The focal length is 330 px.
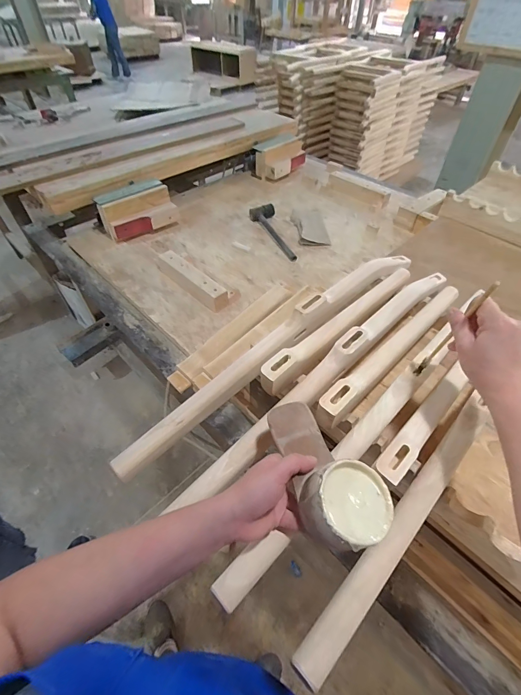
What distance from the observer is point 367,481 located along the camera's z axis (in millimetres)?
343

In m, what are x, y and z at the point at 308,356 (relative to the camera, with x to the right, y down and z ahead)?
(0.076, 0.014, 0.524)

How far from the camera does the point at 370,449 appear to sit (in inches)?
18.11

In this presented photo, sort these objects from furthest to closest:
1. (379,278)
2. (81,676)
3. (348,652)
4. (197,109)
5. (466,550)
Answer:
(197,109) > (348,652) > (379,278) > (466,550) > (81,676)

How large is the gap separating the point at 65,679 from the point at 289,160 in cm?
167.2

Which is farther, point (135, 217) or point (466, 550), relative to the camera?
point (135, 217)

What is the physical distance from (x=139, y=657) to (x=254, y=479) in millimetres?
158

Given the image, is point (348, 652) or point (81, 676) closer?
point (81, 676)

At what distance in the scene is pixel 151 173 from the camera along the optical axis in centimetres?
125.6

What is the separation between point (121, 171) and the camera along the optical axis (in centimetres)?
121.4

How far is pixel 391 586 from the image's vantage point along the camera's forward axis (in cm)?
55.6

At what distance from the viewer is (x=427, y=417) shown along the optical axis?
46.5 cm

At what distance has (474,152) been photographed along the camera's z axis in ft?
5.656

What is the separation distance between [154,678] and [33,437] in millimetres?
1560

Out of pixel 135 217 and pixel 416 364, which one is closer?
pixel 416 364

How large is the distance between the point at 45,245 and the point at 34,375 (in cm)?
80.0

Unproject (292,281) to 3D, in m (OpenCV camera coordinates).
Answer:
(0.101, -0.211, 1.054)

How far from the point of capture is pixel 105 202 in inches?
43.74

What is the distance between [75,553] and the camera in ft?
0.970

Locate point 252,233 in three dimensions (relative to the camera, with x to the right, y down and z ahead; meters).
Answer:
(-0.030, -0.423, 1.228)

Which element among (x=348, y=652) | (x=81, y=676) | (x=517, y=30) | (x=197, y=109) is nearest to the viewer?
(x=81, y=676)

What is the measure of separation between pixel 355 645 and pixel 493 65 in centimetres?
232.7

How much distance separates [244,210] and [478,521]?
4.089 feet
